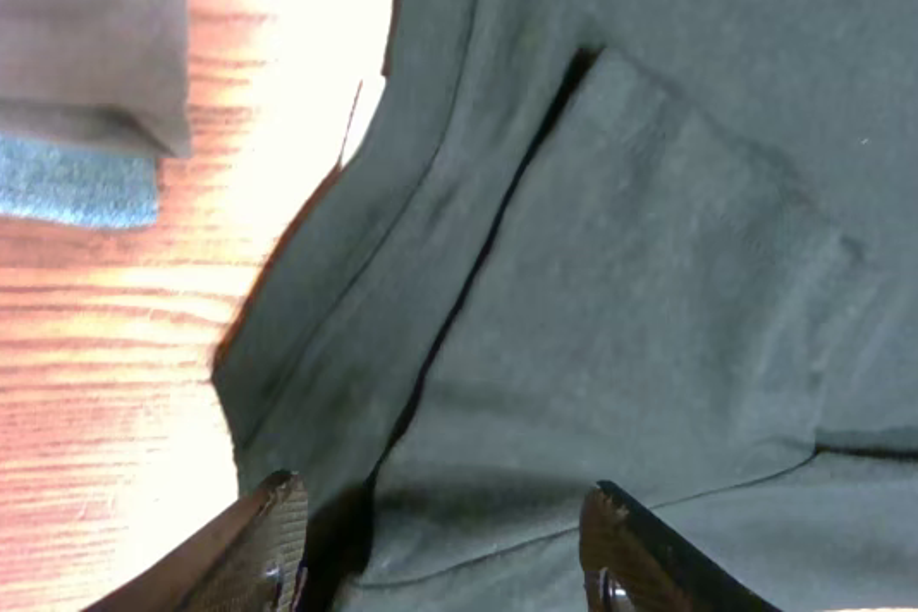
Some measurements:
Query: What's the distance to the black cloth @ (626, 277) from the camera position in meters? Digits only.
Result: 0.190
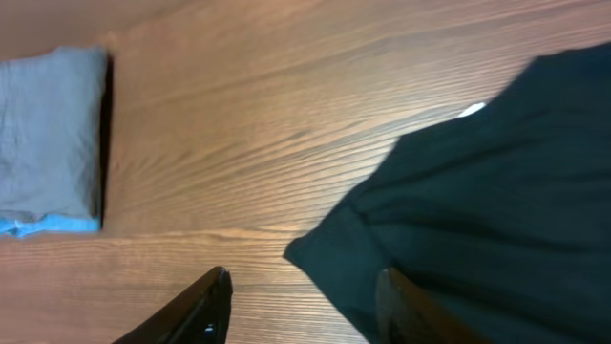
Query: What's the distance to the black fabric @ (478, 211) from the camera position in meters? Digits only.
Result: 0.326
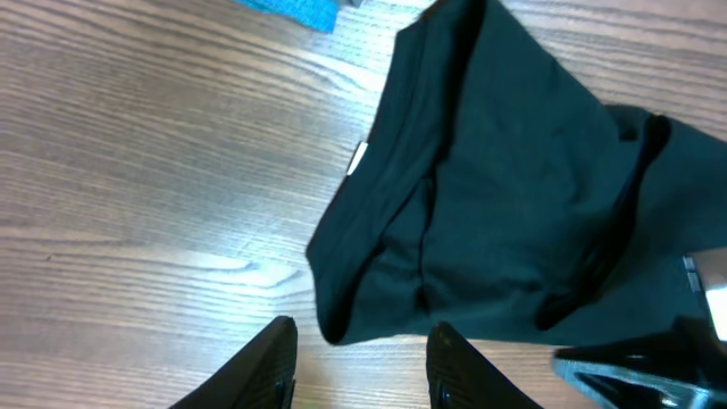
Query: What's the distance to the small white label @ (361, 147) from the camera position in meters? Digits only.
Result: 0.266
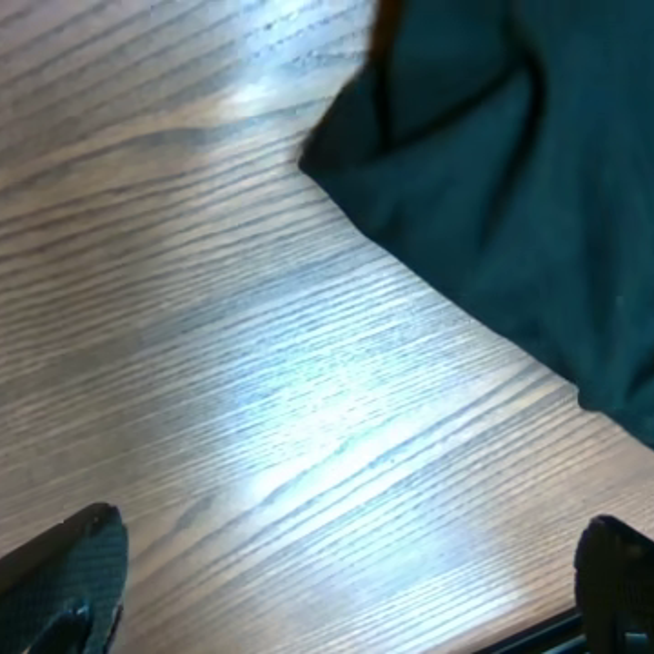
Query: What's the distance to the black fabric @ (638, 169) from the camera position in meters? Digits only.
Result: 0.257
